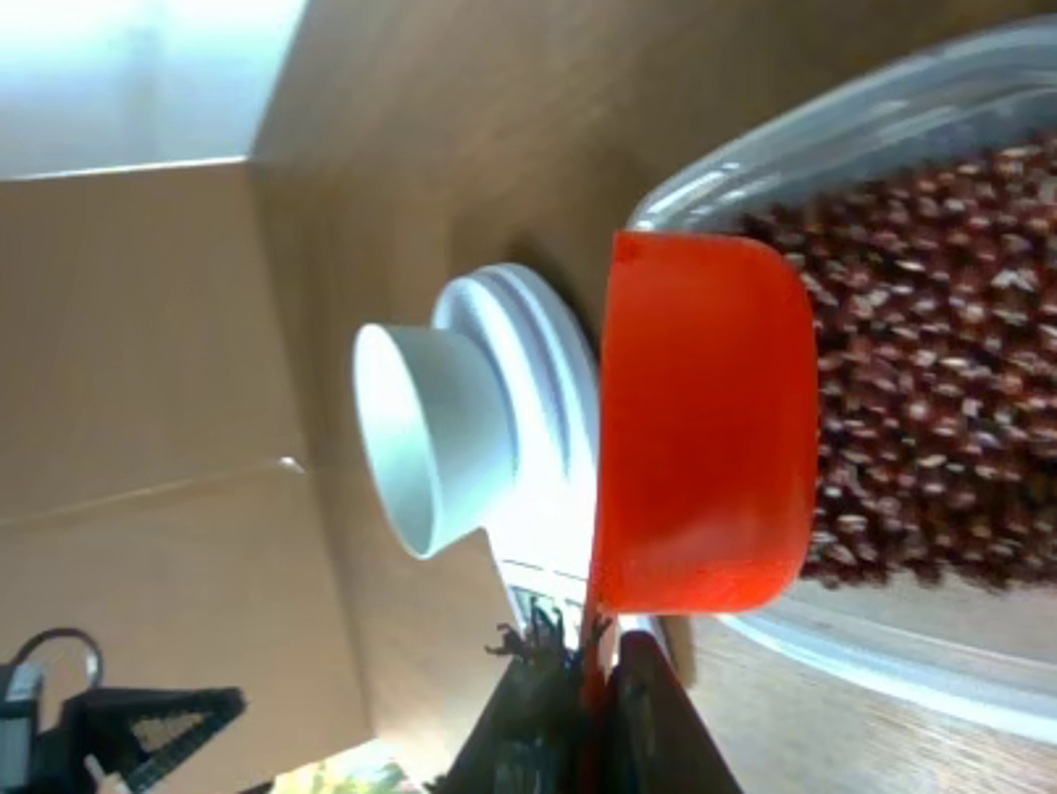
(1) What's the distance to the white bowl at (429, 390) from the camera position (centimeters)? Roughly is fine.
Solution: about 38cm
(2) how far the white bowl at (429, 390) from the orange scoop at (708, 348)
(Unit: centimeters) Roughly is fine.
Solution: about 28cm
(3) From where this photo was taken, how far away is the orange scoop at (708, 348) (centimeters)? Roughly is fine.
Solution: about 12cm
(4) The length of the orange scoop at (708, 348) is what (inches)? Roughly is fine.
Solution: about 2in
